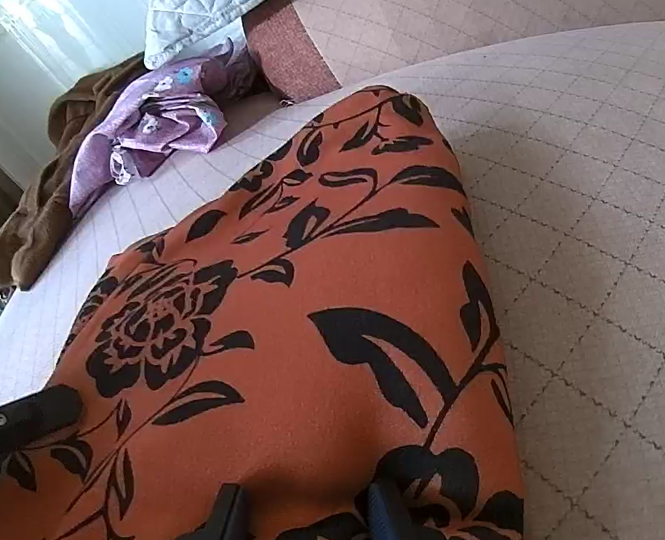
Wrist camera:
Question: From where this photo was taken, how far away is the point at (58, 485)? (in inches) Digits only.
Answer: 5.5

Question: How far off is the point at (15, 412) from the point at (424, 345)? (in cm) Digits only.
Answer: 15.8

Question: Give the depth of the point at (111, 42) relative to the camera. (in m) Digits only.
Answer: 0.803

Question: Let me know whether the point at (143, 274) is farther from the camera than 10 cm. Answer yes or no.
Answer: Yes.

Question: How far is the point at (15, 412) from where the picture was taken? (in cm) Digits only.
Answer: 14.0

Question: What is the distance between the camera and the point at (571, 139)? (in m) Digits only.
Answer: 0.257

